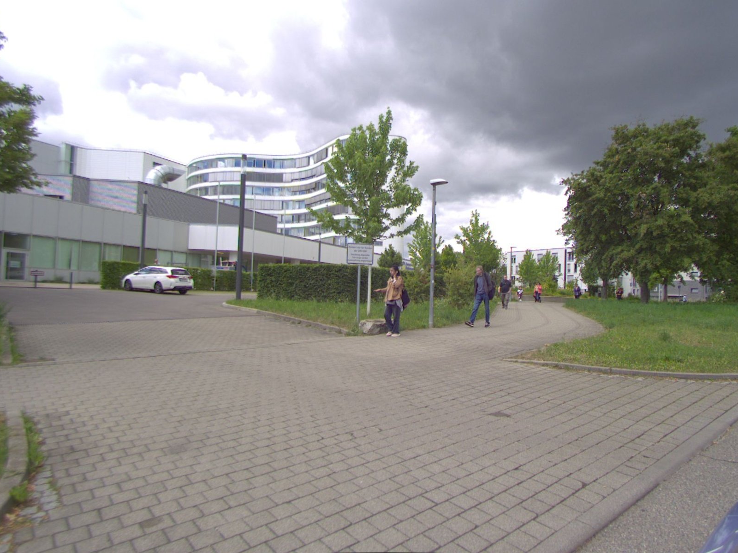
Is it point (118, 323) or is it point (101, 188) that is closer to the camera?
point (118, 323)

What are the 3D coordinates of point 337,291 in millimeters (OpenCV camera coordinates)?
(-1294, 611, 18990)

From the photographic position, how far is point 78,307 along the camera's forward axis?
1504 cm

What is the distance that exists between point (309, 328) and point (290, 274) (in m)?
8.67

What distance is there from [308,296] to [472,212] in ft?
64.9

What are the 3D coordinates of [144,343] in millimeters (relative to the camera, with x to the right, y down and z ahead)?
(-4438, 1272, 9246)

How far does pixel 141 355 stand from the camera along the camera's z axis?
25.4 ft

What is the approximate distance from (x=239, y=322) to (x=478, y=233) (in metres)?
24.9

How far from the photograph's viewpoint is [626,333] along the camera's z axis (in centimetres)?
1035

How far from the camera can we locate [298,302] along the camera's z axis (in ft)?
54.6

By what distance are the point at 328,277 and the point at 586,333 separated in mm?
10843

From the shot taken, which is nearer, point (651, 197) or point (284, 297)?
point (284, 297)

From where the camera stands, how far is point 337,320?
41.8 ft

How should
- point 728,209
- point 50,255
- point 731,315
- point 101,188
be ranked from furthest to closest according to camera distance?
point 101,188 → point 50,255 → point 728,209 → point 731,315

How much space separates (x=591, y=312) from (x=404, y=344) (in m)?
13.1

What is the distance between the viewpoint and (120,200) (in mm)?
44647

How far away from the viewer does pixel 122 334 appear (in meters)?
10.2

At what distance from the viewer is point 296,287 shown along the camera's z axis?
65.1 ft

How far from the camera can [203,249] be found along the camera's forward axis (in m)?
46.1

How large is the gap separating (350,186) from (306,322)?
443 centimetres

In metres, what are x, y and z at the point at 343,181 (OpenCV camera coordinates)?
(-0.78, -2.83, 14.27)

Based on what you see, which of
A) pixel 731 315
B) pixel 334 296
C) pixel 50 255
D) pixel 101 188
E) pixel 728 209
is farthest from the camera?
pixel 101 188

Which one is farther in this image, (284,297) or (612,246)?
(612,246)
